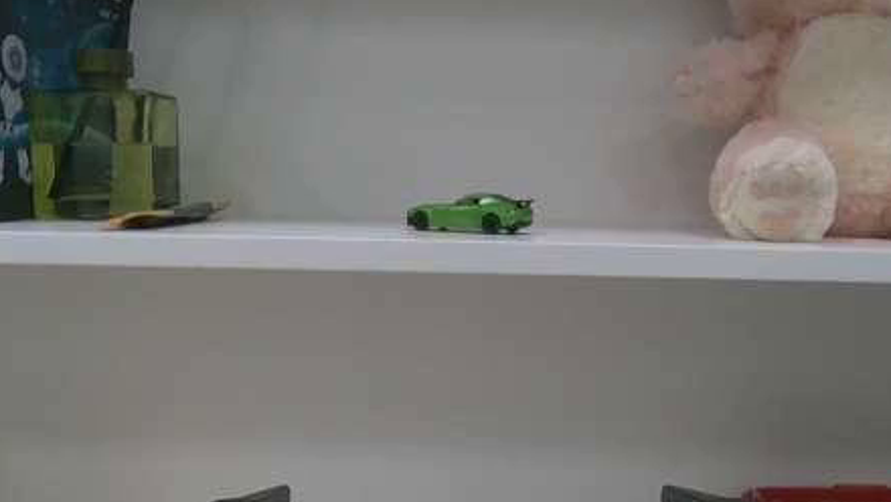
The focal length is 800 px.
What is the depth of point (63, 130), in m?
0.550
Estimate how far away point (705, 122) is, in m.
0.574
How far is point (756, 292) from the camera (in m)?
0.689
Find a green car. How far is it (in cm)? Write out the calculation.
Location: (480, 211)
Edges: (412, 209), (531, 215)
Apparent size = sqrt((531 - 412)^2 + (215 - 209)^2) = 119 px
True size: about 7.7 cm
Depth = focal length * true size / apparent size = 800 * 7.7 / 119 = 51.8 cm
